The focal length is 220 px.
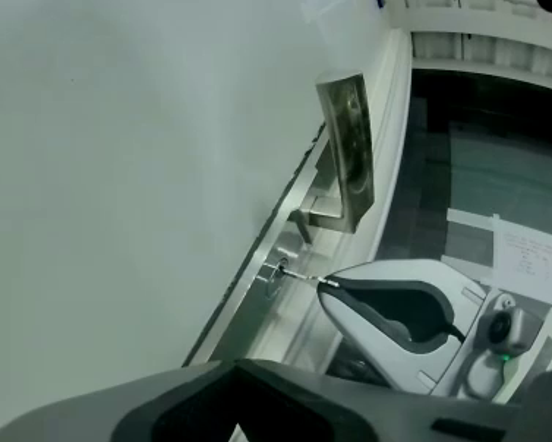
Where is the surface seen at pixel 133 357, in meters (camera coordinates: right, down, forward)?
(-0.083, 0.081, 0.098)

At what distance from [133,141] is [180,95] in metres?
0.037

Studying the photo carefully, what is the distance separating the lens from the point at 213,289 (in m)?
0.148

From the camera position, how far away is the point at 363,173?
0.155 metres

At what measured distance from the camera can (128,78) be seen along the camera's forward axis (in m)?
0.080

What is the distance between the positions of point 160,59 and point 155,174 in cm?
6.0

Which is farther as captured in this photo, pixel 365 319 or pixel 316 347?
pixel 316 347

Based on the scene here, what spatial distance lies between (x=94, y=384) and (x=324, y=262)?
0.235m

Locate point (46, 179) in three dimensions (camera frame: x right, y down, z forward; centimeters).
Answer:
(-8.7, -2.0, 5.8)

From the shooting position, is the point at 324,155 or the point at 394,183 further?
the point at 394,183

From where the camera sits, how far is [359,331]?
0.139m

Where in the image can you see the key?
[300,277]

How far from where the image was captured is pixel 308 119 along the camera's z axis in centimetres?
22.0

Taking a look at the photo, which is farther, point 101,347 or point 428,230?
point 428,230

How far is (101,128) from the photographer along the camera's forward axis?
75 mm

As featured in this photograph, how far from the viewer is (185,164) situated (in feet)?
0.375

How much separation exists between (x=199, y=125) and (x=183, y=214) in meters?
0.052

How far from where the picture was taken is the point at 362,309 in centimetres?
14.7
